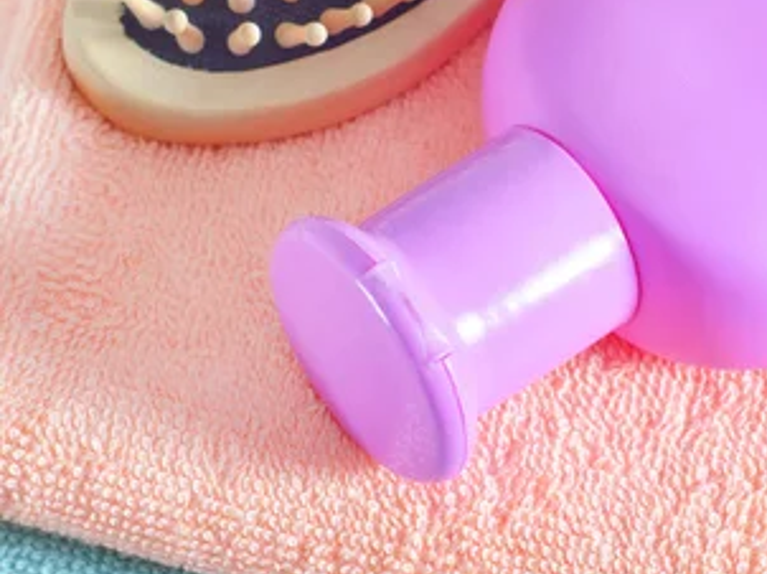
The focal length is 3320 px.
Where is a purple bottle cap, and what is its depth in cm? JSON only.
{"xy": [453, 298], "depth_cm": 50.5}
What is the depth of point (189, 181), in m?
0.55
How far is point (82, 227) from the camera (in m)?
0.54
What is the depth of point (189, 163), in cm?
55.3
